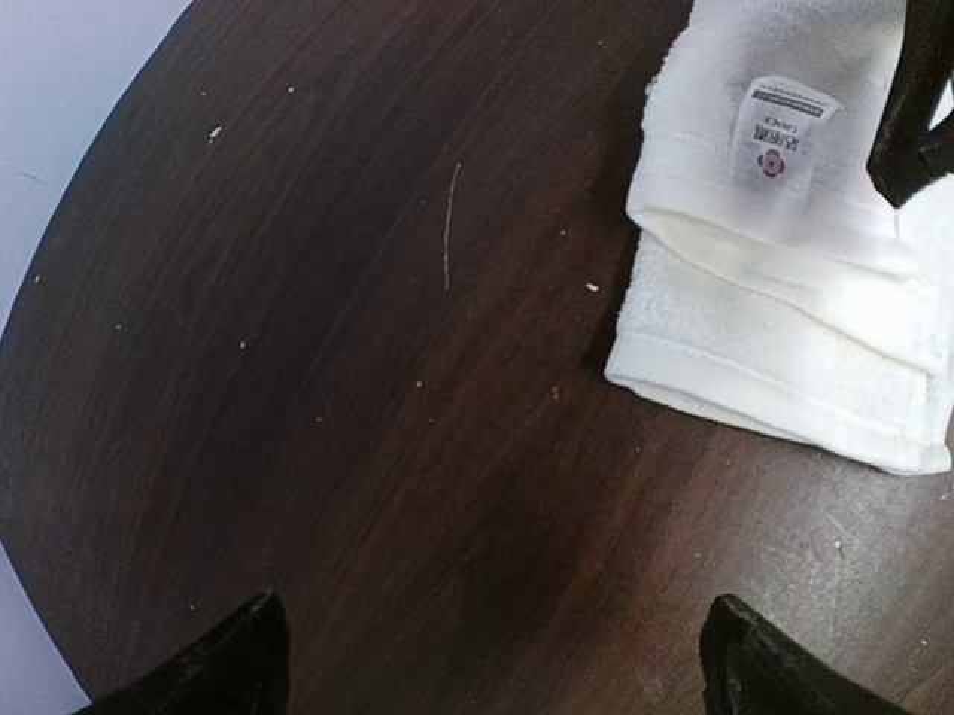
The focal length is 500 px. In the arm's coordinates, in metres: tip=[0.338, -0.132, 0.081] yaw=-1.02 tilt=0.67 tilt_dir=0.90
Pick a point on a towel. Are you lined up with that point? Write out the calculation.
Towel: at (786, 313)
Going straight down, the gripper lands at: (550, 569)
Gap right in the picture ≈ 0.081 m
Gap up in the picture ≈ 0.082 m
Picture right, in the arm's axes = (cos(yaw), sin(yaw)) = (cos(-1.02), sin(-1.02)) = (0.523, -0.852)
Picture up, in the arm's axes = (-sin(yaw), cos(yaw)) = (0.852, 0.523)
Move = gap right × picture right + gap up × picture up = 0.081 × (0.523, -0.852) + 0.082 × (0.852, 0.523) = (0.112, -0.026) m
Target = tip + move = (0.338, -0.132) + (0.112, -0.026) = (0.450, -0.158) m
Length of the move = √(0.112² + (-0.026)²) = 0.115 m
Lined up (within 0.02 m)? 0.115 ≥ 0.02, so no
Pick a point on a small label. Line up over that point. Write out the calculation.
Small label: at (783, 112)
Going straight down, the gripper lands at: (550, 569)
Gap right in the picture ≈ 0.090 m
Gap up in the picture ≈ 0.149 m
Picture right, in the arm's axes = (cos(yaw), sin(yaw)) = (cos(-1.02), sin(-1.02)) = (0.523, -0.852)
Picture up, in the arm's axes = (-sin(yaw), cos(yaw)) = (0.852, 0.523)
Move = gap right × picture right + gap up × picture up = 0.090 × (0.523, -0.852) + 0.149 × (0.852, 0.523) = (0.174, 0.001) m
Target = tip + move = (0.338, -0.132) + (0.174, 0.001) = (0.512, -0.131) m
Length of the move = √(0.174² + 0.001²) = 0.174 m
Lined up before moving (within 0.02 m)? 0.174 ≥ 0.02, so no
